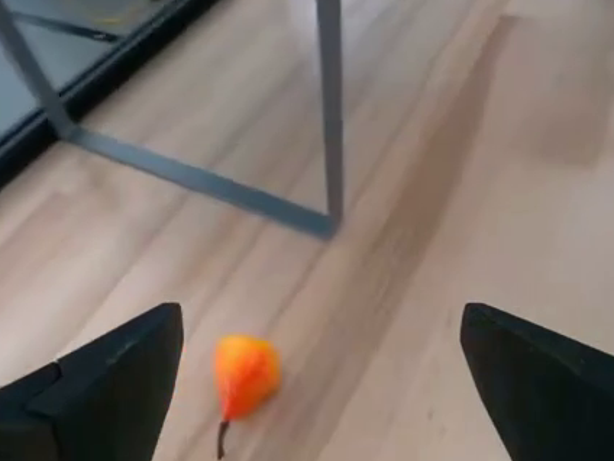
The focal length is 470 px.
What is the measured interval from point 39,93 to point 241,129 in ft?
0.451

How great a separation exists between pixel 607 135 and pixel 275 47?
244mm

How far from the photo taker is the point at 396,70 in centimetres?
34.9

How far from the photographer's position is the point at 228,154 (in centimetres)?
31.0

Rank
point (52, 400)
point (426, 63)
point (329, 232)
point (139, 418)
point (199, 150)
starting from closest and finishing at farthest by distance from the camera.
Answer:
point (52, 400)
point (139, 418)
point (329, 232)
point (199, 150)
point (426, 63)

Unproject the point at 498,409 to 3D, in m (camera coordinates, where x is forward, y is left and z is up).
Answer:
(0.093, -0.038, -0.036)

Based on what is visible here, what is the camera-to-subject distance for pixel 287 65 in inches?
14.42

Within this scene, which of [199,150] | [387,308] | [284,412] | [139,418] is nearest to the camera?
[139,418]

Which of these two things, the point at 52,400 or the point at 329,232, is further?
the point at 329,232

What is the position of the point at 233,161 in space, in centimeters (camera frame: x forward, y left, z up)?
(30.5, 4.8, 4.5)

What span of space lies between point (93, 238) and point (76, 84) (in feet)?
0.472

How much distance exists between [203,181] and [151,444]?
223 millimetres

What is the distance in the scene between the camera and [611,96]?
0.311 meters

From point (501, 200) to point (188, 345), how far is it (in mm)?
185

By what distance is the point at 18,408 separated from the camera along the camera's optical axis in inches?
2.27

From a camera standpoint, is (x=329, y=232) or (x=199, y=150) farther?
(x=199, y=150)

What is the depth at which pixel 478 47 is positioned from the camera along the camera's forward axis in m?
0.358

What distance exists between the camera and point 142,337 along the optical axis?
3.26 inches

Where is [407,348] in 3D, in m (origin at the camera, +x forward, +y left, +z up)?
(0.217, -0.046, -0.054)

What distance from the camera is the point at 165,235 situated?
0.271 m

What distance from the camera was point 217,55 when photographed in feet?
1.263

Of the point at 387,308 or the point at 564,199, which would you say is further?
the point at 564,199

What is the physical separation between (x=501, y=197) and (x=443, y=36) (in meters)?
0.166
